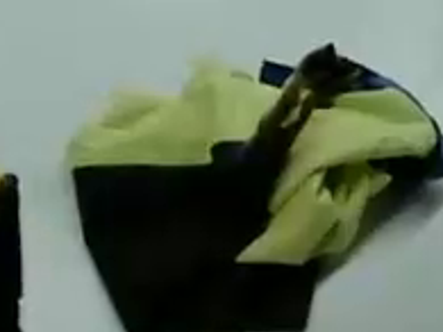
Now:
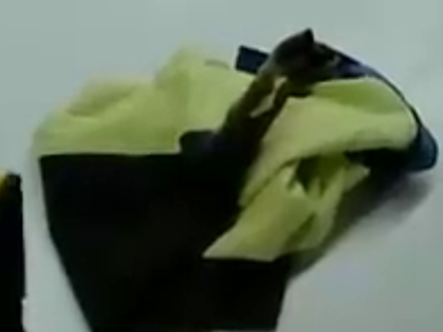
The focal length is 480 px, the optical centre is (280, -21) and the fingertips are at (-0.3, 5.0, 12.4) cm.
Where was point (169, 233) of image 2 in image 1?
[188, 239]
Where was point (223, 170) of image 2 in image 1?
[252, 179]
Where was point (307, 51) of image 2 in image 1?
[330, 64]
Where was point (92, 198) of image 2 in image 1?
[114, 206]
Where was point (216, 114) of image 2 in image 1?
[247, 126]
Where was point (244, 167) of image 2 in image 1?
[273, 175]
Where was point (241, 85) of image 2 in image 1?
[270, 97]
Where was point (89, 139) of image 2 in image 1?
[122, 151]
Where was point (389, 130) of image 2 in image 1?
[410, 139]
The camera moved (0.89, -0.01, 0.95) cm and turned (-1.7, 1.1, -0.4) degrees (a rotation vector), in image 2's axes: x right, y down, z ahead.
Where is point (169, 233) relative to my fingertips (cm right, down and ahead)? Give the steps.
Match in image 1: (188, 239)
Lens distortion: too large to triangulate
Depth ≈ 21.0 cm
Right of the camera ≈ -5.5 cm
Down from the camera ≈ 12.6 cm
From the fingertips = (right, down, depth) - fingertips = (-5.5, 12.6, 21.0) - (-0.3, 5.0, 12.4) = (-5.2, 7.6, 8.6) cm
Is that point where the fingertips would close? no
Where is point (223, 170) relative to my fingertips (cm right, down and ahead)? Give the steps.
Match in image 1: (252, 179)
Lens distortion: significant, but it mostly cancels in the depth
Without the rotation = (252, 179) rotated by (1.7, -1.1, 0.4) degrees = (242, 163)
Disparity in x = 242 - 223 = 19 px
Pixels from centre = 242 - 280 = -38 px
Depth = (focal length · move right - pixels from centre · move ahead) / disparity = (480 · 0.89 - (-38) · 0.95) / 19 = (427.2 - (-36.1)) / 19 = 463.3 / 19 = 24.4 cm
Right of the camera ≈ -3.0 cm
Down from the camera ≈ 10.3 cm
From the fingertips = (right, down, depth) - fingertips = (-3.0, 10.3, 24.4) - (-0.3, 5.0, 12.4) = (-2.7, 5.3, 12.0) cm
Is that point where the fingertips would close? no
